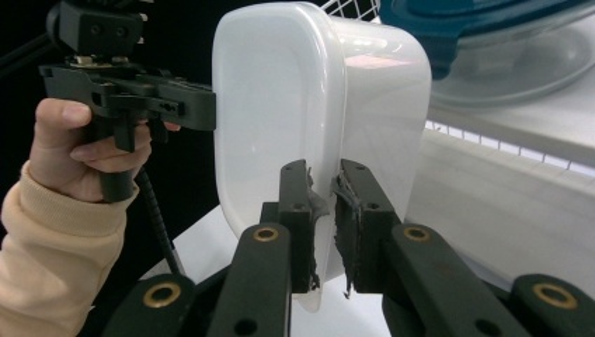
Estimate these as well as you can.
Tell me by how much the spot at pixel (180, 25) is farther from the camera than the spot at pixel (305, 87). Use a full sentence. The depth of the spot at pixel (180, 25) exceeds that of the spot at pixel (305, 87) by 0.849 m.
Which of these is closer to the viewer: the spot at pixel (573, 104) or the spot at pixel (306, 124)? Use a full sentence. In this photo, of the spot at pixel (573, 104) and the spot at pixel (306, 124), the one closer to the camera is the spot at pixel (306, 124).
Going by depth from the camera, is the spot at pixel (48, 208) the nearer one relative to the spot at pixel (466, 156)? Yes.
